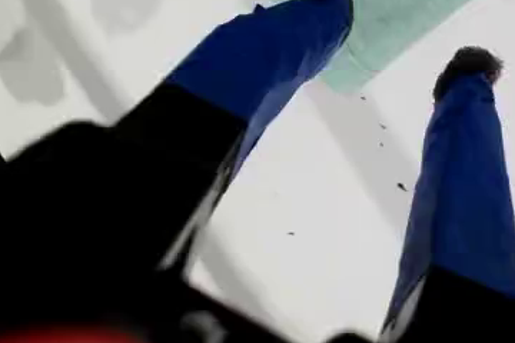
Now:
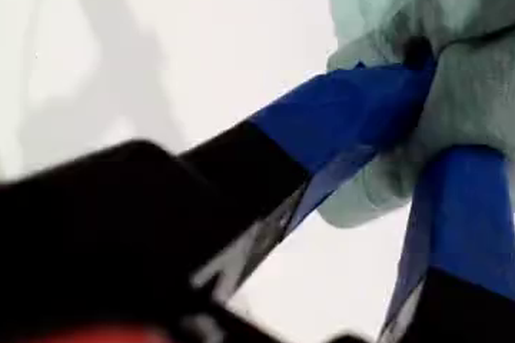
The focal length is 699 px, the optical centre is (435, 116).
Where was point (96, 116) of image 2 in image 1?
out of view
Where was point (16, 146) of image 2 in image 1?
out of view
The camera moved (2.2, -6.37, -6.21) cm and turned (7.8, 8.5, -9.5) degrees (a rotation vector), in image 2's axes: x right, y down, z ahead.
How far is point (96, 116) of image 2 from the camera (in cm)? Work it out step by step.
Same point in image 1: out of view, so can't triangulate
Estimated depth ≈ 34.9 cm
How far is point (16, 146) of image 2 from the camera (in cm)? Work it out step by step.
Same point in image 1: out of view, so can't triangulate
Estimated depth ≈ 38.3 cm
